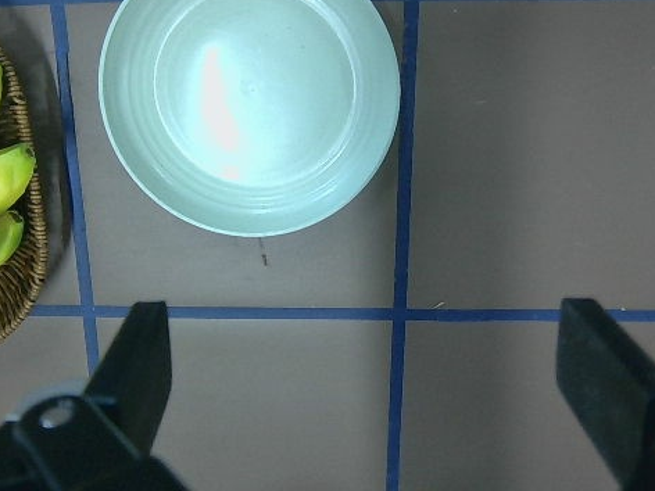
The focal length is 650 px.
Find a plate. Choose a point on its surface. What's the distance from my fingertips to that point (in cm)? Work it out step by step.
Where the fingertips would meet: at (362, 313), depth ≈ 15.9 cm
Plate: at (250, 88), depth ≈ 44.4 cm
Forward = object depth − fingertip depth = 44.4 − 15.9 = 28.5 cm
Right of the fingertips ≈ -5.7 cm
Down from the fingertips ≈ -8.5 cm
Total distance = √(forward² + right² + down²) = √(28.5² + (-5.7)² + (-8.5)²) = 30.3 cm
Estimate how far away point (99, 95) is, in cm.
45.5
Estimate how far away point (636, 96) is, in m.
0.44
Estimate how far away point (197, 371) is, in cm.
51.3
